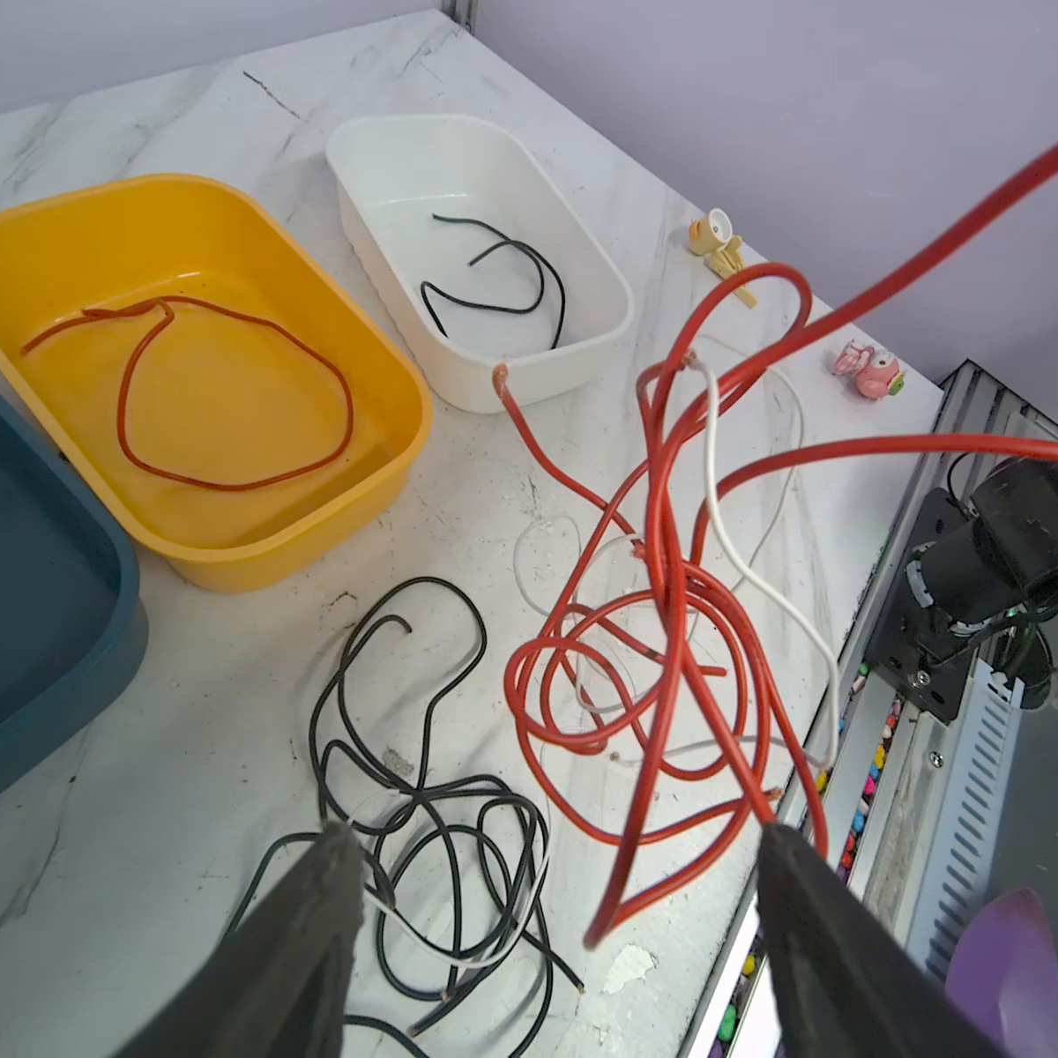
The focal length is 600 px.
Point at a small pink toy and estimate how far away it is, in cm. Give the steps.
Position in the image: (861, 361)
Endpoints: (842, 351), (899, 390)
Size in the image = √((899 − 842)² + (390 − 351)²) = 69 px
Real size ≈ 6.0 cm
Distance = focal length × real size / size in the image = 600 × 6.0 / 69 = 52.2 cm
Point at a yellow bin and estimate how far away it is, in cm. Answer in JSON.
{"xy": [239, 409], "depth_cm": 37.5}
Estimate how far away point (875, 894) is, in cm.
34.9
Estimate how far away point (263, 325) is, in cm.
40.9
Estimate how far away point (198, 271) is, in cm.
40.8
